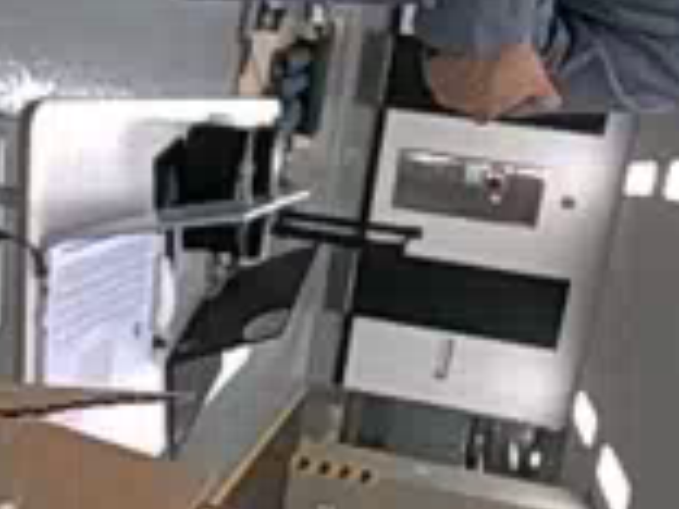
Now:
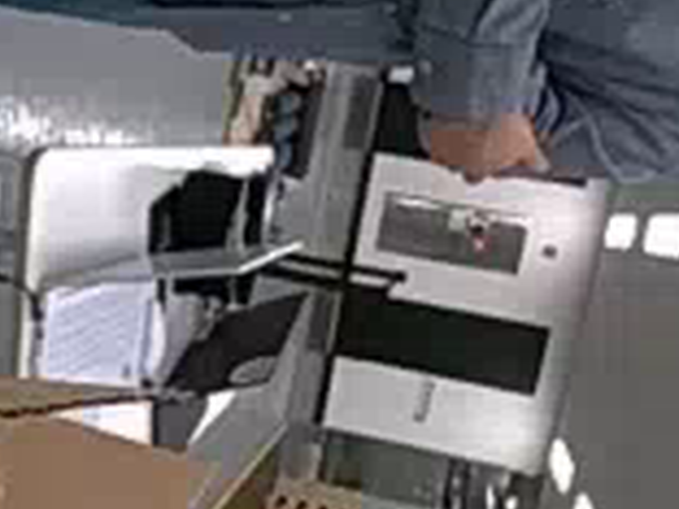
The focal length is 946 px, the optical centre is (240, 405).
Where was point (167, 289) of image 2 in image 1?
[176, 243]
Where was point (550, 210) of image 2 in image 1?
[568, 161]
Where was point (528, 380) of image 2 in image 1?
[549, 335]
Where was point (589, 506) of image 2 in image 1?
[614, 459]
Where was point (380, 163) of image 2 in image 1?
[394, 119]
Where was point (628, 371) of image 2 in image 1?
[651, 321]
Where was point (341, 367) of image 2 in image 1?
[359, 327]
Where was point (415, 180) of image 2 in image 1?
[431, 135]
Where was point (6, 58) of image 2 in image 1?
[7, 21]
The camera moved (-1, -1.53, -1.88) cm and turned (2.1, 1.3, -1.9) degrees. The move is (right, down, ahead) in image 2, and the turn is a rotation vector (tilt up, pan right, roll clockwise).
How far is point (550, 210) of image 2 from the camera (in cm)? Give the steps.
Same point in image 1: (568, 161)
Lens distortion: small
With the camera's turn undone = (568, 161) rotated by (-2.1, -1.3, 1.9) degrees = (549, 210)
Disparity in x = 549 − 550 = -1 px, too small to triangulate
Depth by eye ≈ 949.4 cm
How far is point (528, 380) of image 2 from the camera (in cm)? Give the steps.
Same point in image 1: (549, 335)
Lens distortion: small
With the camera's turn undone = (549, 335) rotated by (-2.1, -1.3, 1.9) degrees = (526, 380)
Disparity in x = 526 − 528 = -2 px, too small to triangulate
Depth by eye ≈ 973.3 cm
